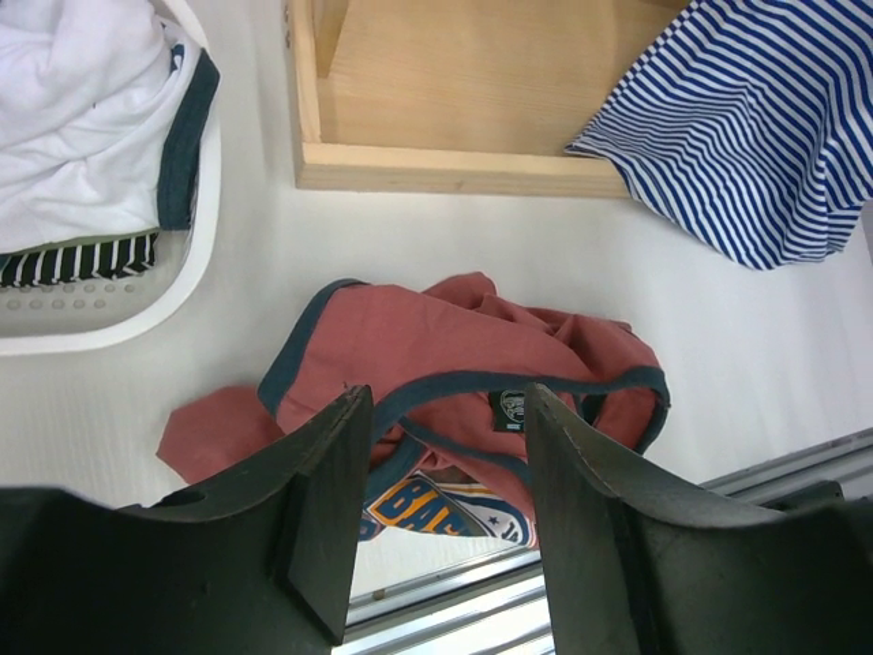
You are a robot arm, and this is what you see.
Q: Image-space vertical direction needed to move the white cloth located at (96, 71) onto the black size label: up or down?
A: down
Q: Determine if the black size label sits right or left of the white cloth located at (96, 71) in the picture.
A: right
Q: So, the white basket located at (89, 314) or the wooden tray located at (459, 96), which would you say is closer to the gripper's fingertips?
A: white basket
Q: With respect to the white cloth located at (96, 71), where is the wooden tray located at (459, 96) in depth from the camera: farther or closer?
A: farther
